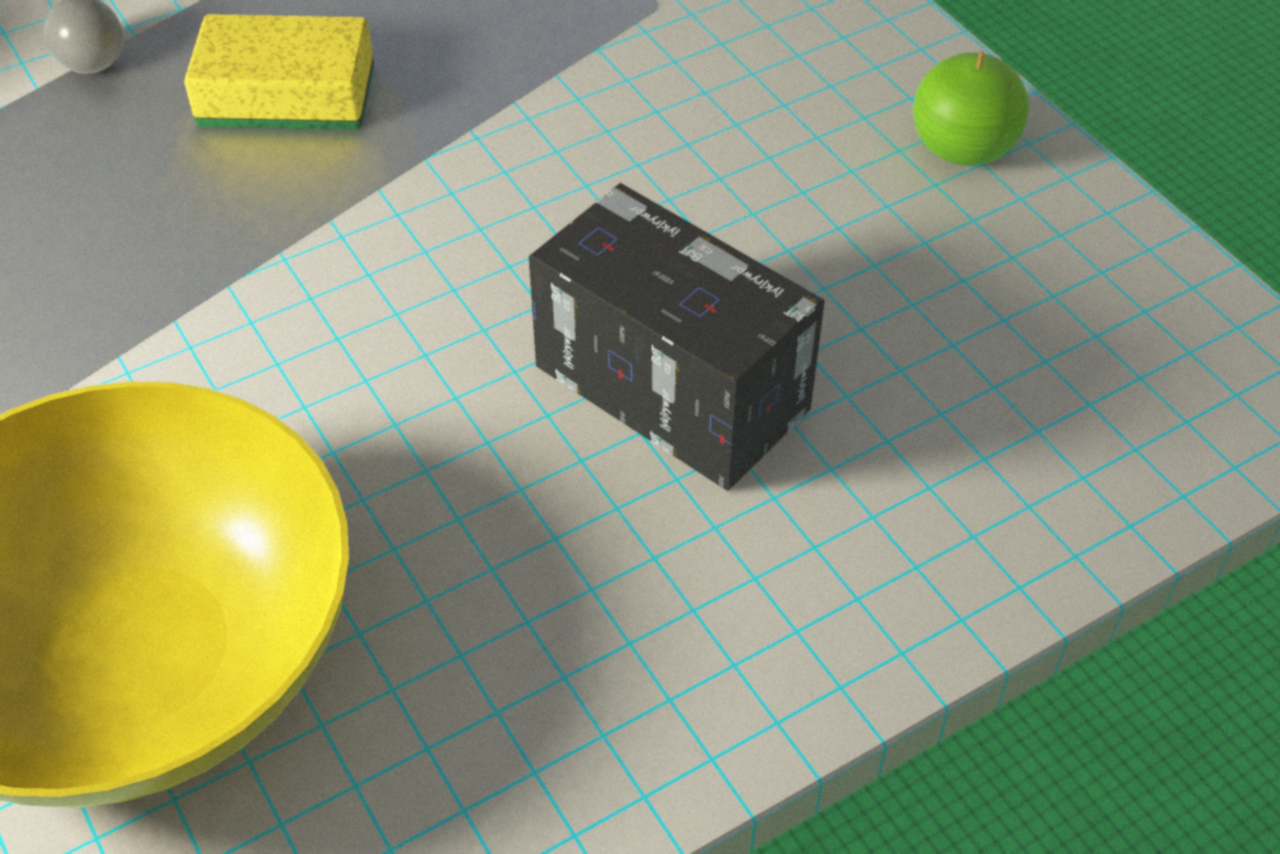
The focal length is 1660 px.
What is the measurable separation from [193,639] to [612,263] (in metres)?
0.245

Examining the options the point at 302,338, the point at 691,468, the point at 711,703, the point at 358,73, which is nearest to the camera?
the point at 711,703

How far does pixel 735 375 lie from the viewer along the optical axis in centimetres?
70.8

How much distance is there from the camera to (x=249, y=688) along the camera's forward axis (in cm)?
68.8

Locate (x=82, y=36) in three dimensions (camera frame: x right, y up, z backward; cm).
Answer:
(-30.9, 21.6, -92.2)

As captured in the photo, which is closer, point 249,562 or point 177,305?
point 249,562

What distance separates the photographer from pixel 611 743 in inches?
26.89

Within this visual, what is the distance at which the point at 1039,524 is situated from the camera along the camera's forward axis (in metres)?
0.754

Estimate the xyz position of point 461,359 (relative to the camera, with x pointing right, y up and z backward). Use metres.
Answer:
(-0.088, 0.033, -0.816)

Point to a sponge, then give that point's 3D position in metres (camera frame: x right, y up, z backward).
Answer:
(281, 72), at (-0.194, 0.192, -0.903)

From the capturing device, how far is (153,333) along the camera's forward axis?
0.826m

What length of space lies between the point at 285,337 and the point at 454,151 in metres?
0.157

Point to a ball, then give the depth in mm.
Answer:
(83,35), 922 mm

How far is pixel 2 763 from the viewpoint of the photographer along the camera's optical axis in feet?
2.150

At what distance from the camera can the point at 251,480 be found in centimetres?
73.1

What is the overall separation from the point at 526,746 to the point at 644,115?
0.398 meters

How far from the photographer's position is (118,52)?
94.3 centimetres

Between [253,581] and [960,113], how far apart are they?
431 mm

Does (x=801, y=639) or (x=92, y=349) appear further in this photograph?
(x=92, y=349)
